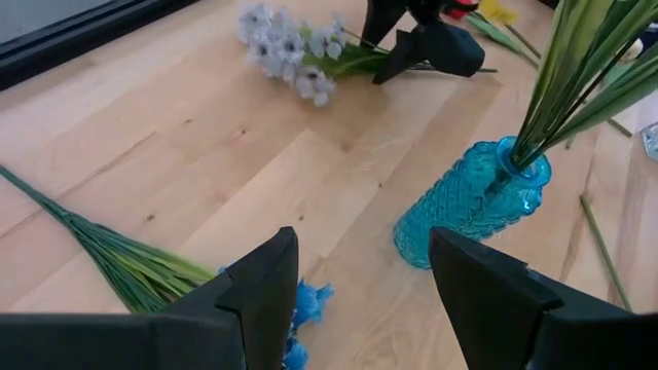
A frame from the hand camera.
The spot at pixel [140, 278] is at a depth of 0.219 m.
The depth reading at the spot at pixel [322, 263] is 0.271 m.
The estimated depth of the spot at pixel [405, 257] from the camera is 0.285 m.
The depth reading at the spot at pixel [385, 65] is 0.378 m.
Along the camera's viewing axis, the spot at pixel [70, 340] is 0.036 m out.
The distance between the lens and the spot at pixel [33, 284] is 0.218 m.
